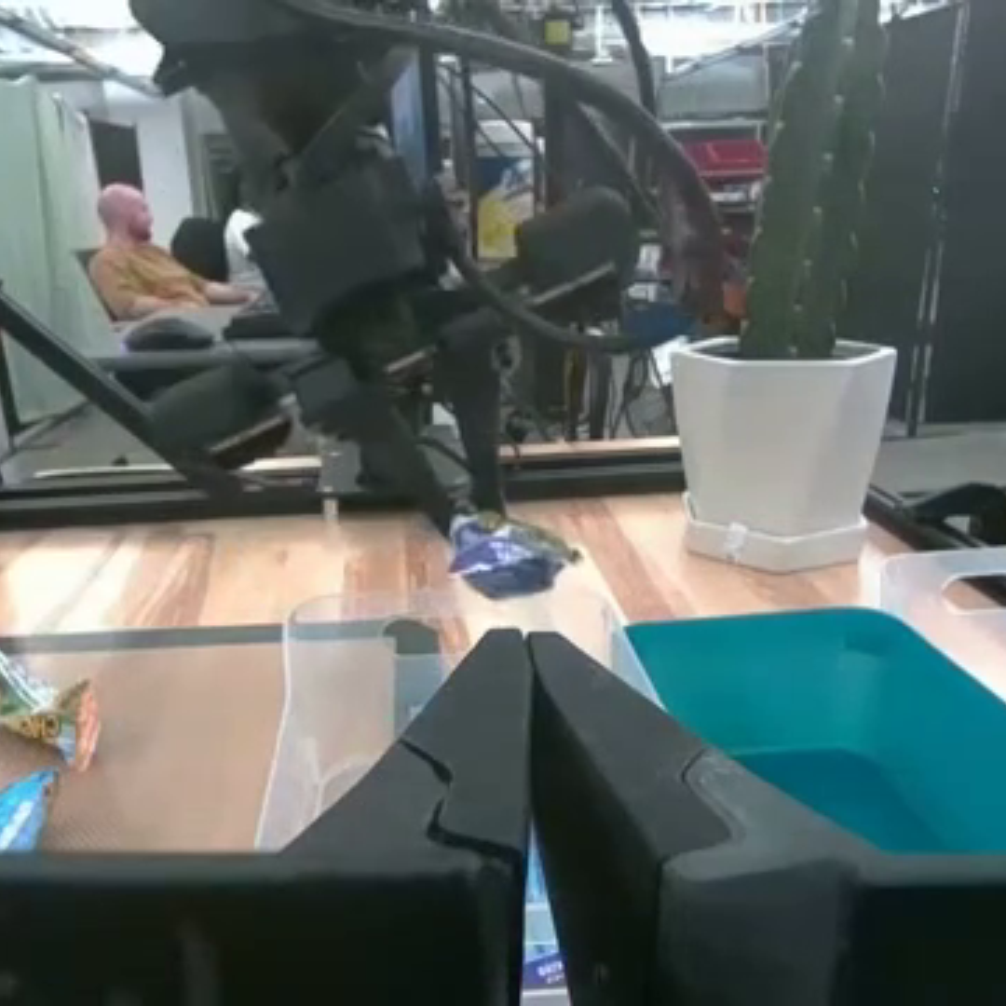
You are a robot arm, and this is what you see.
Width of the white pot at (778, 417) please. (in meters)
Approximately 0.125 meters.
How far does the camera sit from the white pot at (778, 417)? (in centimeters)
It's about 58.8 centimeters away.
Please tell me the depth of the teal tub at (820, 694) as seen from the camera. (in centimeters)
I'd say 40.7 centimeters.
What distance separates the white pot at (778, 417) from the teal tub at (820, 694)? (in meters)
About 0.235 meters apart.
